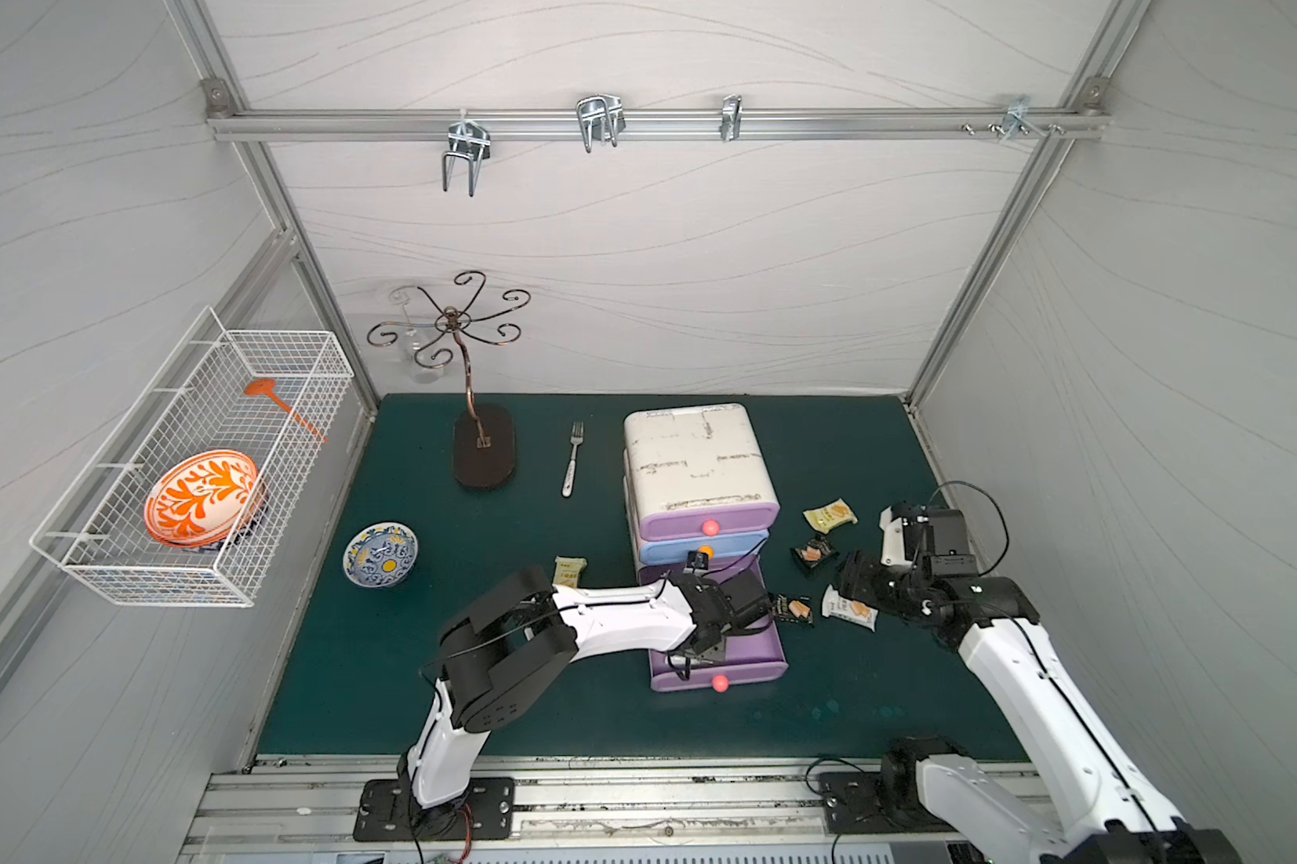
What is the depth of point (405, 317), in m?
0.951
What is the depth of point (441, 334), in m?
0.883
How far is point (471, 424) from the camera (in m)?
1.078
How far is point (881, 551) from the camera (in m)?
0.744
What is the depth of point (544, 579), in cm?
51.9
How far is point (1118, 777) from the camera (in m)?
0.426
